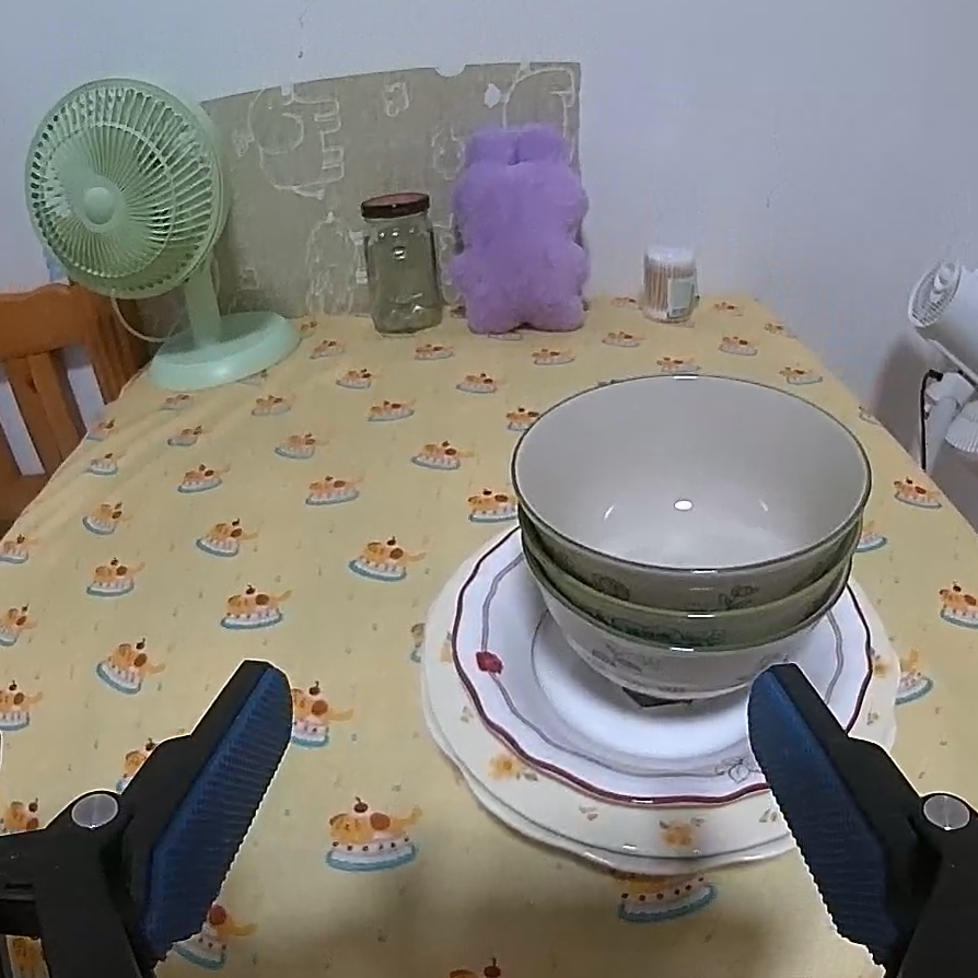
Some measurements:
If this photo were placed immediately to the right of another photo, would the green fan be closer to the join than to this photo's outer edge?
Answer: Yes.
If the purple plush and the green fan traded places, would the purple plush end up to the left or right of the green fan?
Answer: Left.
